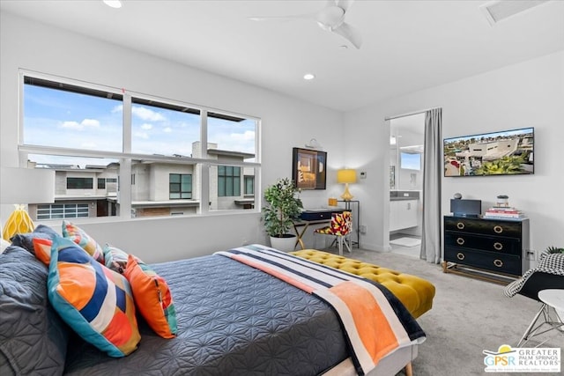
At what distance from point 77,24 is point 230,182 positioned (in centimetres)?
251

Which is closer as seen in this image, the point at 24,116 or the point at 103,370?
the point at 103,370

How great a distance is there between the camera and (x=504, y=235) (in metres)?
3.26

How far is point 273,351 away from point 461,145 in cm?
411

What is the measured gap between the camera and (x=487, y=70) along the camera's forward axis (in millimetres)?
3736

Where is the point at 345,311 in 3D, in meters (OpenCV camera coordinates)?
(0.34, 0.65, 1.43)

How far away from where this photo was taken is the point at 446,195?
165 inches

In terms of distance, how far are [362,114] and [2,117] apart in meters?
5.14

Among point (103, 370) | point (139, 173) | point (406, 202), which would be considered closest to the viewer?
point (103, 370)

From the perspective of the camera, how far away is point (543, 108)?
335cm

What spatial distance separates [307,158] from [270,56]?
208 centimetres

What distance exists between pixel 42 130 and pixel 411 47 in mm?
4129

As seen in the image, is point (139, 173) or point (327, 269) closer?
point (327, 269)

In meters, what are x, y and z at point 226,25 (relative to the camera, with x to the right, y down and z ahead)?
(-0.55, -1.63, 2.73)

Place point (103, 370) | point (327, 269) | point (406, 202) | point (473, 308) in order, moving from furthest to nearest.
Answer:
1. point (406, 202)
2. point (473, 308)
3. point (327, 269)
4. point (103, 370)

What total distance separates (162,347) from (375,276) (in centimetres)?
152

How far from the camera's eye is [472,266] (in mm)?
3516

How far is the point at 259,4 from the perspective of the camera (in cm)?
244

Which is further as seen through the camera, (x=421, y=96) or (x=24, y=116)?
(x=421, y=96)

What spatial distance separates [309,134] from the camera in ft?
16.8

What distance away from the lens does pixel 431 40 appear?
9.83ft

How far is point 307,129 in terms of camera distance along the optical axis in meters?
5.07

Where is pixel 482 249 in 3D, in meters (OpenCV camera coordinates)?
(2.52, 0.78, 3.44)
